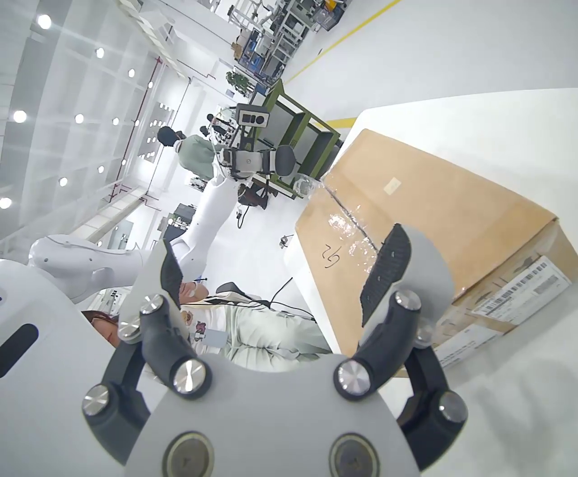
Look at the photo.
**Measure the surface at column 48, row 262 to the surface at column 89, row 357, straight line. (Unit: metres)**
Estimated: 0.212 metres.

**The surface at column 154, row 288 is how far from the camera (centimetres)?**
Somewhere near 9.0 centimetres.

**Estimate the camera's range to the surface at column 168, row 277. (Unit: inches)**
The camera is 3.9 inches from the surface at column 168, row 277.

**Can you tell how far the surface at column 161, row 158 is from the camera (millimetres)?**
Maybe 5912 millimetres.

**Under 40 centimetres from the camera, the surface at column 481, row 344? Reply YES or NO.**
YES

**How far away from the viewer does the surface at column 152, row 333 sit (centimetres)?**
Roughly 6.7 centimetres.

